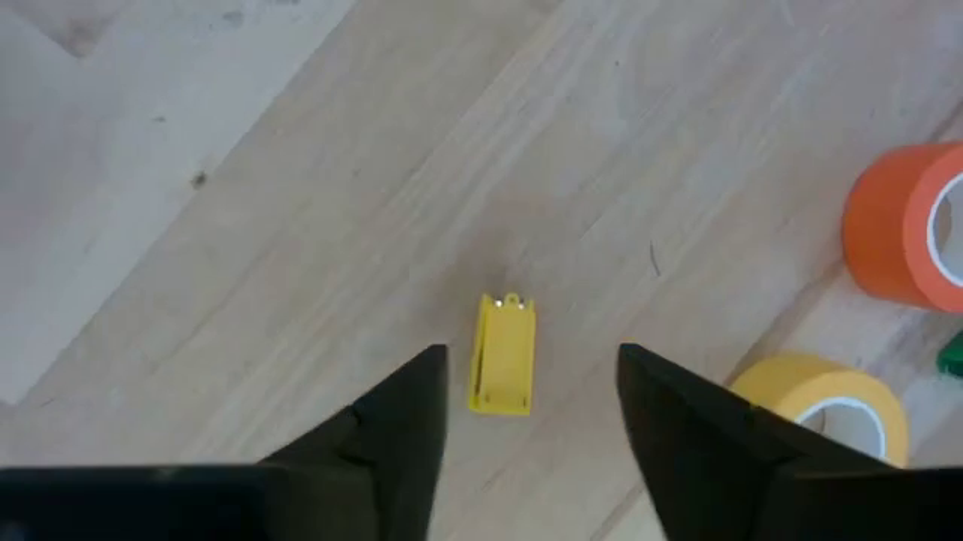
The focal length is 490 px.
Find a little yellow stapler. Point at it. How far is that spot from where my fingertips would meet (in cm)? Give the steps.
Where the fingertips would meet: at (530, 360), depth: about 11.0 cm
Little yellow stapler: at (504, 355), depth: about 15.1 cm
Ahead = object depth - fingertip depth = 15.1 - 11.0 = 4.1 cm
Right of the fingertips: about -0.4 cm
Down from the fingertips: about 0.6 cm
Total distance = sqrt(ahead^2 + right^2 + down^2) = sqrt(4.1^2 + (-0.4)^2 + 0.6^2) = 4.2 cm
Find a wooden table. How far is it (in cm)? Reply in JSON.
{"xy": [224, 226], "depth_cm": 15.2}
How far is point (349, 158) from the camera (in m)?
0.155
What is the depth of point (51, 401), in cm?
15.2
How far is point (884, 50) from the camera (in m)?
0.177
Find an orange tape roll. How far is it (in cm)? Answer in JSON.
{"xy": [903, 226], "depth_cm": 16.3}
